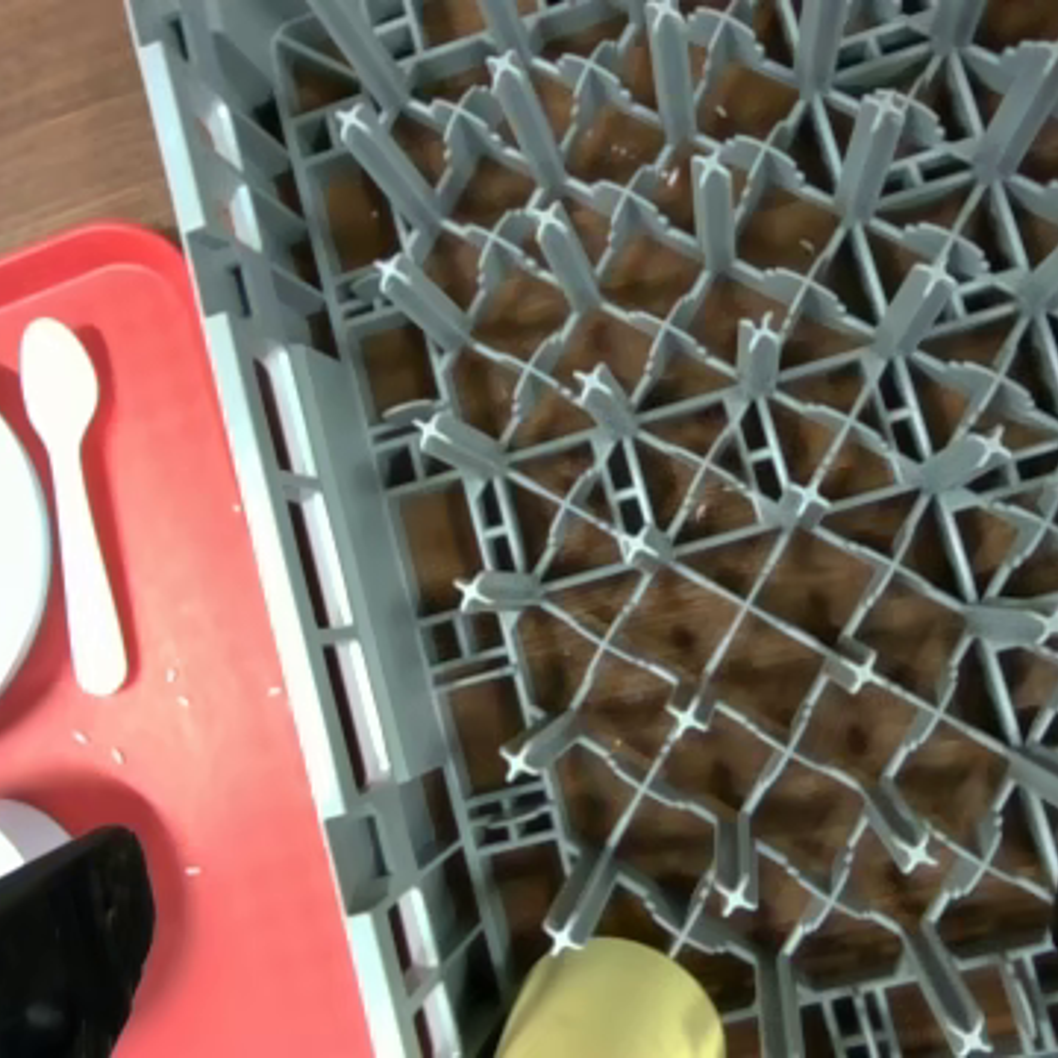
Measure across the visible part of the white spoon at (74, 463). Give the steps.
Real span ≈ 16.1 cm
Endpoints: (47, 317), (116, 690)
Span in pixels = √((116 − 47)² + (690 − 317)²) = 379 px
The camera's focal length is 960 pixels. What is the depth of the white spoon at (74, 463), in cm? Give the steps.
Distance from the camera = focal length × real span / span in pixels = 960 × 16.1 / 379 = 40.8 cm
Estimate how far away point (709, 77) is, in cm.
36.8
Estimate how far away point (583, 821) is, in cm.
36.4
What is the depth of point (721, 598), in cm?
36.1
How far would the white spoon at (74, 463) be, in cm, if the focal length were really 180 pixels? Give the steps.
Distance from the camera = focal length × real span / span in pixels = 180 × 16.1 / 379 = 7.6 cm
